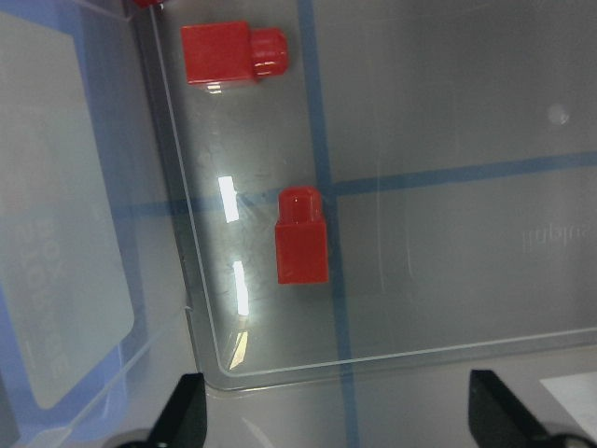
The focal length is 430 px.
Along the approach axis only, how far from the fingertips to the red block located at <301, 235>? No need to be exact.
0.10 meters
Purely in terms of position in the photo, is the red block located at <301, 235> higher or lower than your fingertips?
Higher
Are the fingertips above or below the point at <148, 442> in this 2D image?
Above
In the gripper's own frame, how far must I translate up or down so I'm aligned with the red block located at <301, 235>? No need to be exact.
Up 0.04 meters
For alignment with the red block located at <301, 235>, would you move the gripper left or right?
Left
